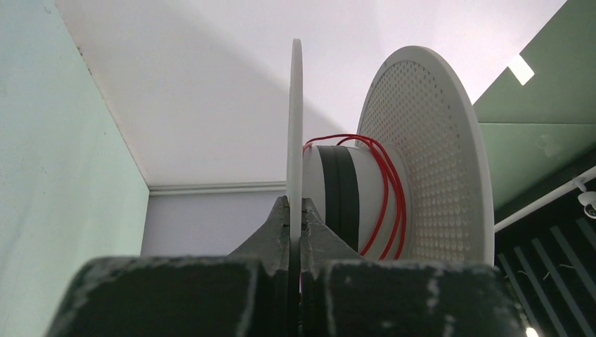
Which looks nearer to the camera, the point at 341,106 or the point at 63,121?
the point at 63,121

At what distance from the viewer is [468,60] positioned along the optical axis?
699 millimetres

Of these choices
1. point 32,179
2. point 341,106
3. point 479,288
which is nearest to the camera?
point 479,288

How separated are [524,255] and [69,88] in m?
2.37

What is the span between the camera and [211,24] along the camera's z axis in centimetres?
55.7

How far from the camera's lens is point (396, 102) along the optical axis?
180 mm

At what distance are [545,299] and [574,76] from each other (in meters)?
1.44

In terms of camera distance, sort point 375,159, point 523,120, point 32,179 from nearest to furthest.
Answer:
point 375,159, point 32,179, point 523,120

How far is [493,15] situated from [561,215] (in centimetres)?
160.6

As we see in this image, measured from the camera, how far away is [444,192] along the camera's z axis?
0.409 feet

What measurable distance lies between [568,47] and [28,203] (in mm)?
1345

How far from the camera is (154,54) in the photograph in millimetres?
591

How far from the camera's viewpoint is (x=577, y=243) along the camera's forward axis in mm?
1622

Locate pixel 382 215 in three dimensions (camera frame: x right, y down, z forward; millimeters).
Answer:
(45, 25, 166)

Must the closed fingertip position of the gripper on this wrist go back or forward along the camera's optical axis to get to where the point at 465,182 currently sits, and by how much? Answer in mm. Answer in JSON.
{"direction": "back", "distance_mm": 38}

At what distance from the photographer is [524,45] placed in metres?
0.68

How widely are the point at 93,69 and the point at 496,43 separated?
85.4 centimetres

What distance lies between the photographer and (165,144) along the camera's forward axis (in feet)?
2.67

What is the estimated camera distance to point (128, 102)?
2.222 ft

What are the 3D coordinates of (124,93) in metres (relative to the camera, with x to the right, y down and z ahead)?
(-0.385, -0.166, 0.656)

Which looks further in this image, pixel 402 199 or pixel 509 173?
pixel 509 173

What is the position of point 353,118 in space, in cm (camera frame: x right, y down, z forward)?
(14.4, -13.8, 82.4)

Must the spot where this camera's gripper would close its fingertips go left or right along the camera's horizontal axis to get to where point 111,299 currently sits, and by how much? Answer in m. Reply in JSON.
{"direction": "left", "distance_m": 0.018}

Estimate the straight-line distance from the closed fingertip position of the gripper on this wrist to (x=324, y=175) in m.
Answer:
0.03

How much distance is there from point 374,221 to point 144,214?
2.866 ft

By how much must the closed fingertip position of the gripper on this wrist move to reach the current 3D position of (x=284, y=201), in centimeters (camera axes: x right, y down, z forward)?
(-0.6, -0.4, -1.0)

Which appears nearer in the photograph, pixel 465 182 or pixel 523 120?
pixel 465 182
